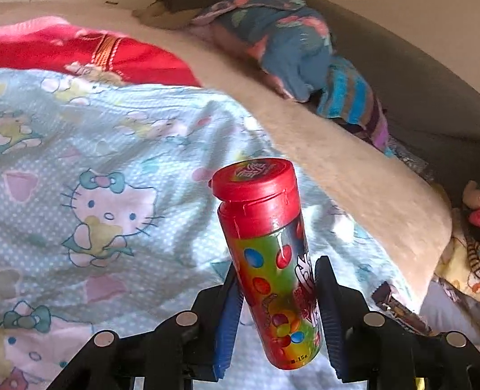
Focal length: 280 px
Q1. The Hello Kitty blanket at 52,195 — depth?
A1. 21.4 centimeters

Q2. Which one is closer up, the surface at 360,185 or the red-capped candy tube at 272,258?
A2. the red-capped candy tube at 272,258

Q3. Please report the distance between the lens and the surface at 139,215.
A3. 26.8 centimeters

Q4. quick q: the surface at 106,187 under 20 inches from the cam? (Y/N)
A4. Y

